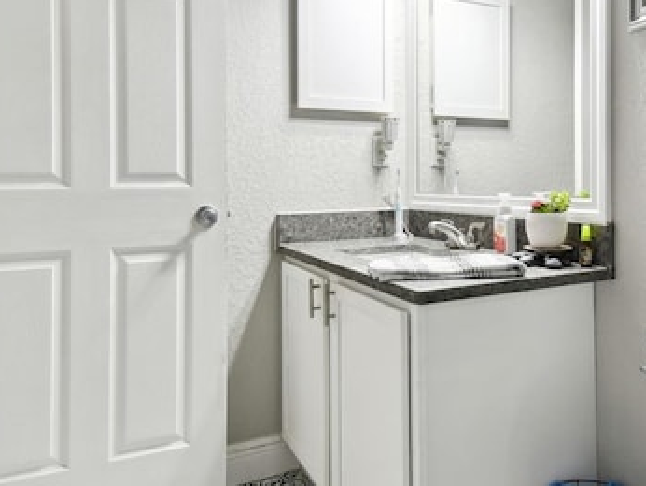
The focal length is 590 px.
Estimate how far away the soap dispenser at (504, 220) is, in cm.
166.4
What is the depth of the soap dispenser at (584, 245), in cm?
145.9
